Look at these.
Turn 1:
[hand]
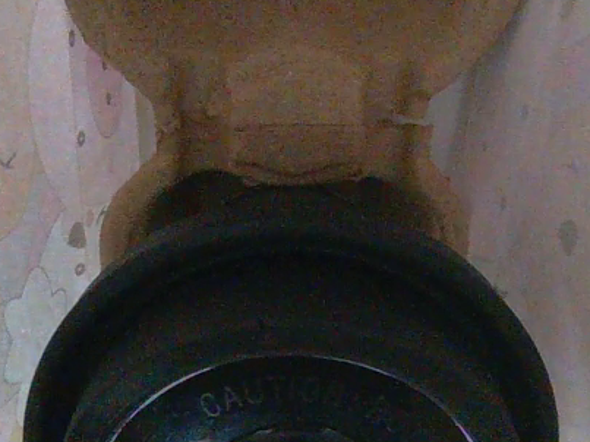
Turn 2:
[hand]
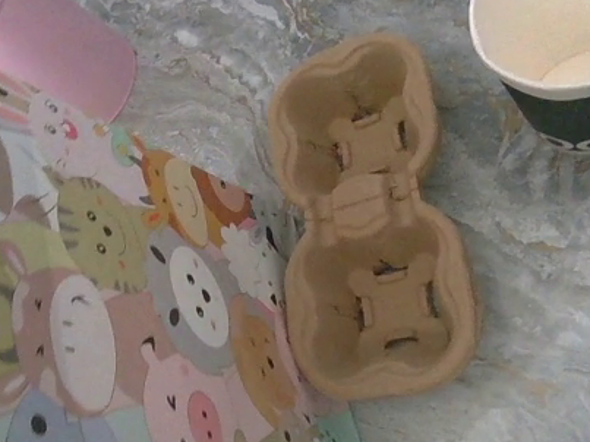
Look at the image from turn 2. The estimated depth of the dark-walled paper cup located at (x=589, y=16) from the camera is 30 cm.
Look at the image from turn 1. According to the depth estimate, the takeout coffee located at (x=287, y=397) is 7 cm from the camera.
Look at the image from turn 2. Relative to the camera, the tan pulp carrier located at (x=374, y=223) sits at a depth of 33 cm.
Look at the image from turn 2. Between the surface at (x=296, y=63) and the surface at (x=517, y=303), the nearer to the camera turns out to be the surface at (x=517, y=303).
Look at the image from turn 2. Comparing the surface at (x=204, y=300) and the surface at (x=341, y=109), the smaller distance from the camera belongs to the surface at (x=204, y=300).
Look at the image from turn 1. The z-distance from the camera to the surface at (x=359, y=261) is 8 cm.
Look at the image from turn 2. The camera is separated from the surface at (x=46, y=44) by 46 cm.
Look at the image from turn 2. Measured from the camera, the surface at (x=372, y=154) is 38 cm away.
